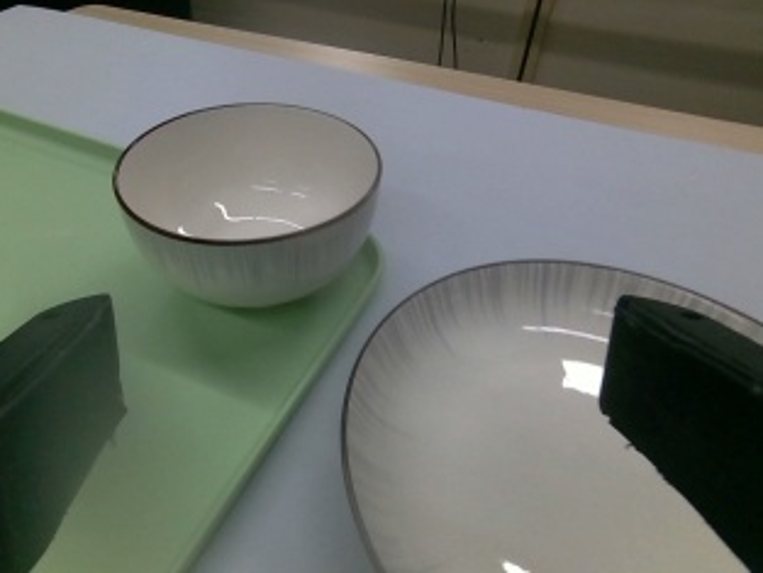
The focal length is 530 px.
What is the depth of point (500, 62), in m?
1.44
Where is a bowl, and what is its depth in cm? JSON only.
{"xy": [249, 208], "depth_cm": 28.9}
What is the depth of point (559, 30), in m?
1.34
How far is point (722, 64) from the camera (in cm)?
121.1
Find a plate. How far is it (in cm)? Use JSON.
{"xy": [518, 401], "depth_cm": 21.3}
